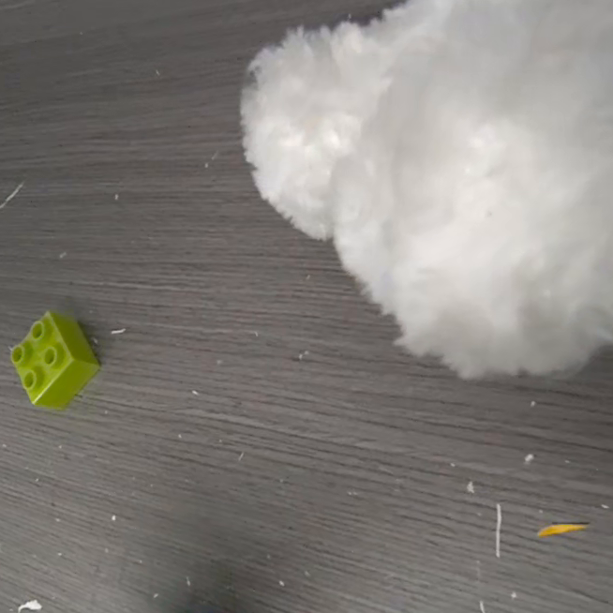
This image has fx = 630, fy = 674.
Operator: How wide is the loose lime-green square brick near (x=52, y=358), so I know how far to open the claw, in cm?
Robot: That'd be about 4.1 cm.
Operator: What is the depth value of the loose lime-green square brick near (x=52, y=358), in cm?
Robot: Looks like 31.2 cm.
